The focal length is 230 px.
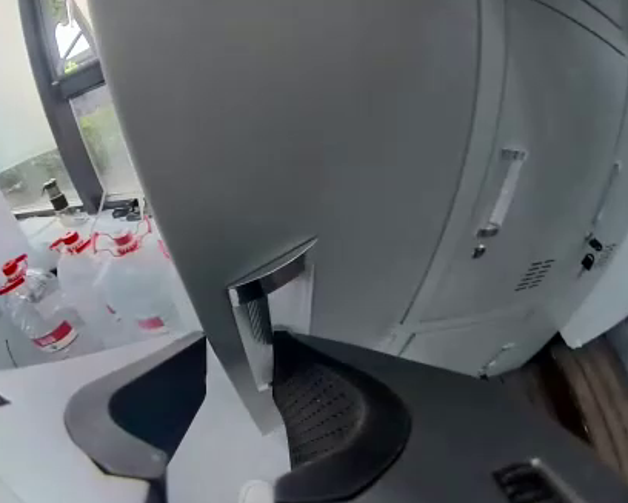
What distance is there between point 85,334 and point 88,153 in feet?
3.015

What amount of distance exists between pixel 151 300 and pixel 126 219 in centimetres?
52.4

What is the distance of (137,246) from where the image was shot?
567mm

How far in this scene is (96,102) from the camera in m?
0.623

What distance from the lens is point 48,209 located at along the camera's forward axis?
839 millimetres

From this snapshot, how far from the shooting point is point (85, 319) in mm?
632

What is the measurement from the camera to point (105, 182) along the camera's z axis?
893mm

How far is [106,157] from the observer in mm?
814

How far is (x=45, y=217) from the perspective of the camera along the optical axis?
0.829 meters

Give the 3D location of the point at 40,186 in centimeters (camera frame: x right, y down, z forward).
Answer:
(-169.6, -35.6, 78.7)

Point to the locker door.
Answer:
[280,53]

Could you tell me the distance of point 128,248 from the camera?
21.86 inches

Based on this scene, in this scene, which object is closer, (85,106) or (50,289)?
(50,289)

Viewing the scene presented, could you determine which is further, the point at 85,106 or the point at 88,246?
the point at 85,106

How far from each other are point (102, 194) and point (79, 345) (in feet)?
2.622

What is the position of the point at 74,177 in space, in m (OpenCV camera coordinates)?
(-1.170, -0.341, 0.723)

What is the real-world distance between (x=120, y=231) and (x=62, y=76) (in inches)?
34.01
